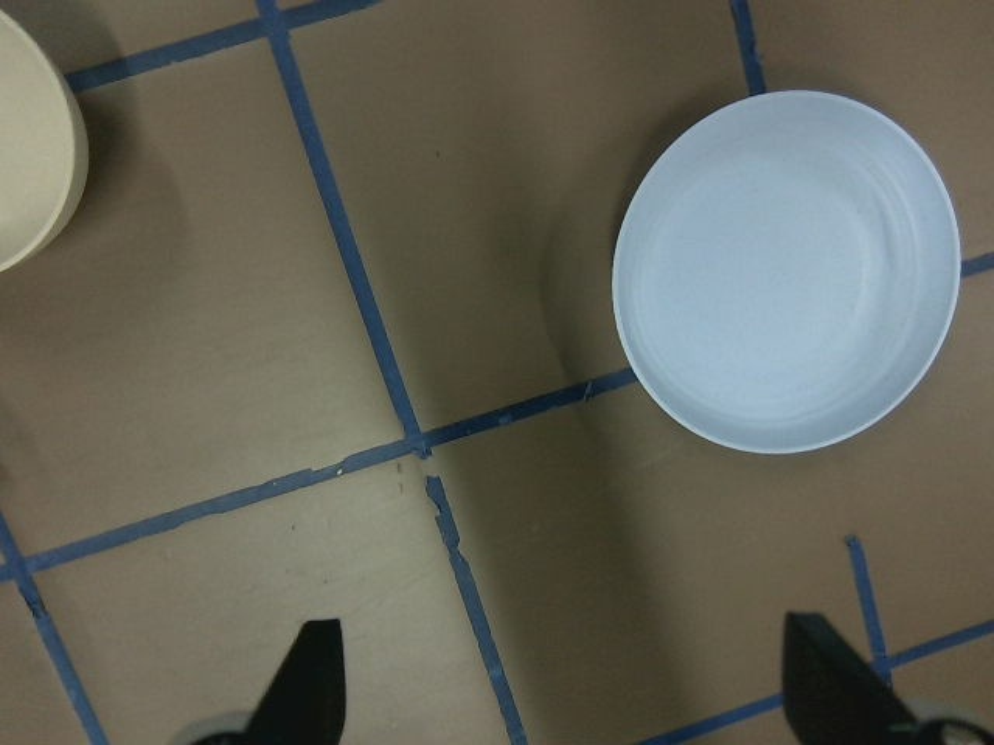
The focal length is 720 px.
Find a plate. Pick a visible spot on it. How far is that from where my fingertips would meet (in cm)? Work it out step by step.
Where the fingertips would meet: pixel (556, 632), depth ~ 16.0 cm
Plate: pixel (785, 280), depth ~ 42.9 cm
Ahead = object depth - fingertip depth = 42.9 - 16.0 = 26.9 cm
Right of the fingertips ~ 15.6 cm
Down from the fingertips ~ -11.3 cm
Total distance = sqrt(ahead**2 + right**2 + down**2) = sqrt(26.9**2 + 15.6**2 + (-11.3)**2) = 33.1 cm
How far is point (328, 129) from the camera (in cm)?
39.8
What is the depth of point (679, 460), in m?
0.45
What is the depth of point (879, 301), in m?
0.43
